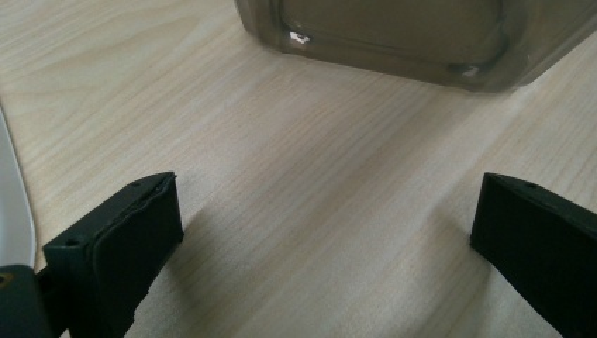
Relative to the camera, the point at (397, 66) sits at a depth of 13.1 cm.
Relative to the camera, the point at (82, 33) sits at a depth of 14.1 cm.
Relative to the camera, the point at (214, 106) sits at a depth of 12.3 cm.
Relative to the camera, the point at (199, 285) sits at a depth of 9.5 cm.
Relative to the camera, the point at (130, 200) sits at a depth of 7.0 cm.
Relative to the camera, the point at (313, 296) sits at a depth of 9.3 cm.
